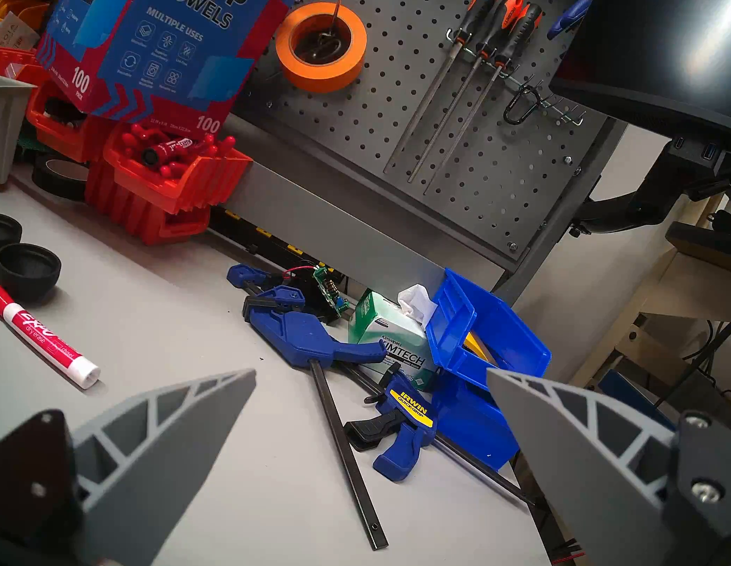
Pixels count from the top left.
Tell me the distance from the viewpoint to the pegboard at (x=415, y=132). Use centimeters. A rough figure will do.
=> 48 centimeters
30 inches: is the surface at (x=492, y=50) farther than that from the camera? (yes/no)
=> no
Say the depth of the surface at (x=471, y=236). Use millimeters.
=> 516 millimeters
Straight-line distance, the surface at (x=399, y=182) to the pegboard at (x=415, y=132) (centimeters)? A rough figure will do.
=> 7 centimeters
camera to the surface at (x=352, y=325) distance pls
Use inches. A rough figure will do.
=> 20 inches
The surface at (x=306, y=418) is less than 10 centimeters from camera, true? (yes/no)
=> no
